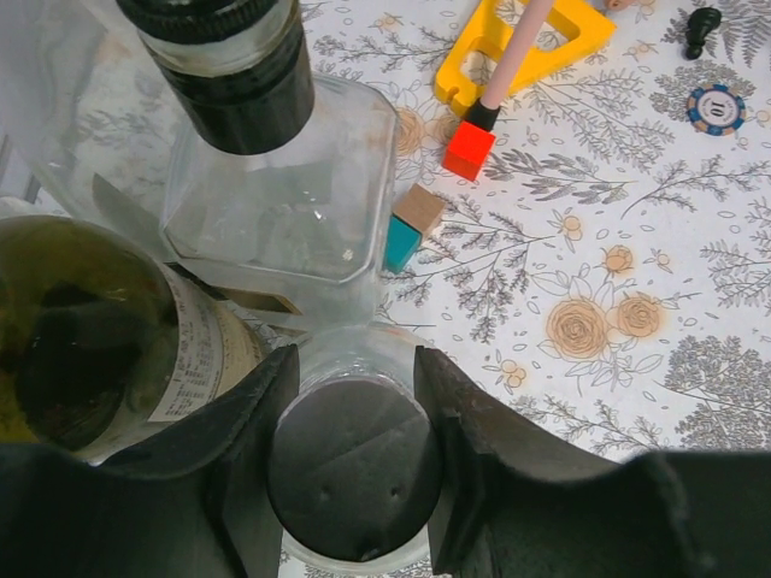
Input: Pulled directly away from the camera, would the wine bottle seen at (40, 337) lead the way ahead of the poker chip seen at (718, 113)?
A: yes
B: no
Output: B: no
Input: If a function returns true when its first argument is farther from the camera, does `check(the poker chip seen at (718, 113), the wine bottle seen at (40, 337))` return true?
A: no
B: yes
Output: B: yes
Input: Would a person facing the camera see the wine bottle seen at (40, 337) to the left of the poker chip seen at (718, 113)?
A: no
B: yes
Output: A: no
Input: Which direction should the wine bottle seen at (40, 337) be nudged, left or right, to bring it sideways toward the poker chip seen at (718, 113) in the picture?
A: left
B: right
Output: B: right
